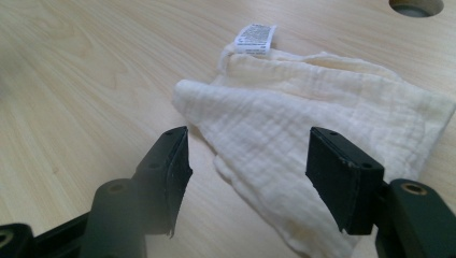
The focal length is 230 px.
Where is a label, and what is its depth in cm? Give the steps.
Location: (254, 39)
Edges: (237, 37), (270, 41)
Apparent span = √((270 − 237)² + (41 − 37)²) = 33 px
Physical span ≈ 3.5 cm
Depth = focal length × physical span / apparent span = 230 × 3.5 / 33 = 24.4 cm
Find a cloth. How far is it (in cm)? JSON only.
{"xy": [278, 94], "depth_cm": 20.5}
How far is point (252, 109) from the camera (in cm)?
18.7
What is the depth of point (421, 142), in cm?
16.4
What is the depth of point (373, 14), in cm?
24.9
